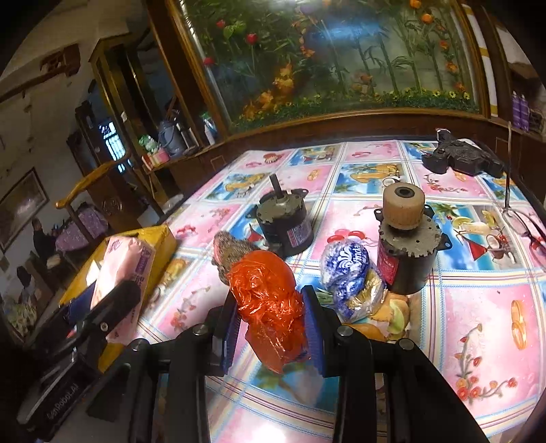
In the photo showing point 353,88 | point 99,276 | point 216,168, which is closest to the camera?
point 99,276

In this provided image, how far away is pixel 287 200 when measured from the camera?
0.24 metres

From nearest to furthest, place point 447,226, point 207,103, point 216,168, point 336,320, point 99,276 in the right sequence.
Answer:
point 336,320 → point 99,276 → point 447,226 → point 207,103 → point 216,168

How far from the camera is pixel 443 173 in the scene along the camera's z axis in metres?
0.27

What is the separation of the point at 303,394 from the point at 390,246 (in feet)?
0.43

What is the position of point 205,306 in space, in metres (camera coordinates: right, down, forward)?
(-0.076, 0.085, 0.232)

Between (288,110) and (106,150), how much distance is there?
343.3 centimetres

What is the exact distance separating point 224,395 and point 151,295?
204mm

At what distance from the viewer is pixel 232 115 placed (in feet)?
4.51

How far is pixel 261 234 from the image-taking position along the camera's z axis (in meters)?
0.31

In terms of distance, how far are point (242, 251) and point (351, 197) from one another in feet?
0.65

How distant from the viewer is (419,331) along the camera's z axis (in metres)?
0.13

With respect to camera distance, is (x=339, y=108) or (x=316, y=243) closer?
(x=316, y=243)

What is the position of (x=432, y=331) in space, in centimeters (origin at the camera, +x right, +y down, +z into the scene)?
(13.6, 8.0, 12.1)

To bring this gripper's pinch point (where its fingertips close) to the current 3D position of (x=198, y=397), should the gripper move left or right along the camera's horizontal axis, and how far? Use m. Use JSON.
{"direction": "left", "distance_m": 0.022}

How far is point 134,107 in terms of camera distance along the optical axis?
1.57 m

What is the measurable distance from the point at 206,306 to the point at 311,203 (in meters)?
0.22

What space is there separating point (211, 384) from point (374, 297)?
6.43 inches

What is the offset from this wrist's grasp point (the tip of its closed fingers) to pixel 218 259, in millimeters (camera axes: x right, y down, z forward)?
(-60, -9, 107)

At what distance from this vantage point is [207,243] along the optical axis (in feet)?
1.11

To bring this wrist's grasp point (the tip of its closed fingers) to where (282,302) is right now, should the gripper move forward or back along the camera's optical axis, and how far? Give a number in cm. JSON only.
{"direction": "back", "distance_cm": 2.6}

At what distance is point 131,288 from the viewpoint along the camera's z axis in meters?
0.11

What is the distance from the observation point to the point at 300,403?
120 mm

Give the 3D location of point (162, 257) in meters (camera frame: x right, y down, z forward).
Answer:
(-0.179, 0.037, 0.316)

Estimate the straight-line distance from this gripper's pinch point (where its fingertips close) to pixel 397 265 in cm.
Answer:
10.3

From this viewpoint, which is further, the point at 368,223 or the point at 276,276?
the point at 368,223

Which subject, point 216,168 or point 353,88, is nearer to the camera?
point 353,88
